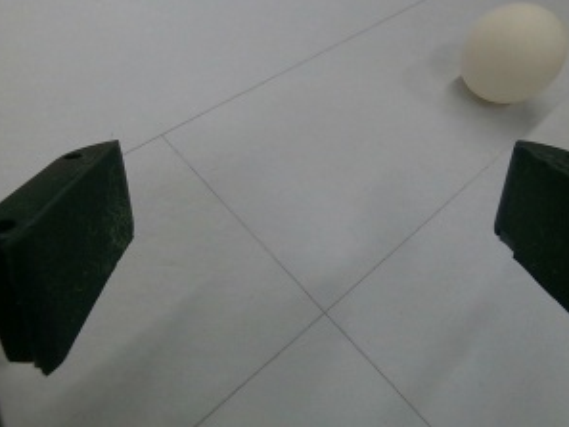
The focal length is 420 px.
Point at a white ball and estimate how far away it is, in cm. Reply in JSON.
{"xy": [516, 46], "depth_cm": 16.0}
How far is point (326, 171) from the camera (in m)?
0.16
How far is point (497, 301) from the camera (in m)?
0.13
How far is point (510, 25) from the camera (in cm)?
16.1
